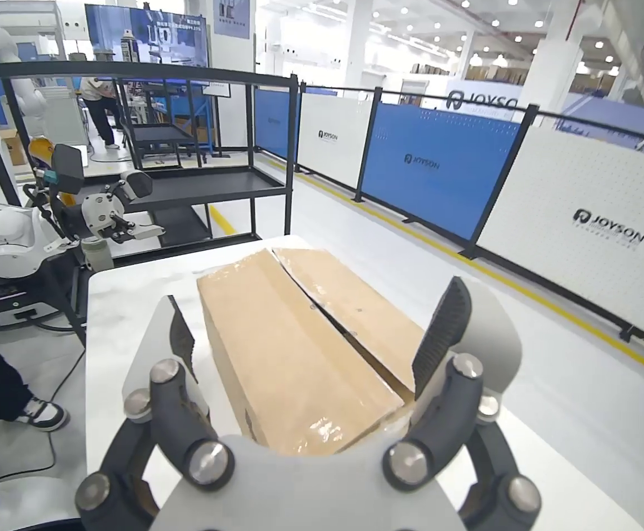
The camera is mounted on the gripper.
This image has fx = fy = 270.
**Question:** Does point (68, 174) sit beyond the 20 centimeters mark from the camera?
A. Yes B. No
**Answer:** A. Yes

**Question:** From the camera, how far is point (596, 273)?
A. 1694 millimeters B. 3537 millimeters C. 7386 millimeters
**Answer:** A. 1694 millimeters

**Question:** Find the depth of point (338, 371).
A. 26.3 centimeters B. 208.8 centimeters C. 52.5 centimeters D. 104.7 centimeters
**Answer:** A. 26.3 centimeters

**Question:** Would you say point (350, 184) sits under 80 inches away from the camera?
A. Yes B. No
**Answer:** B. No

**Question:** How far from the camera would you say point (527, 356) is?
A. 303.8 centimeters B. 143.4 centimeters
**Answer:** B. 143.4 centimeters

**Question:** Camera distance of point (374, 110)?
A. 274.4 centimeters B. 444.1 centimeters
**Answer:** A. 274.4 centimeters

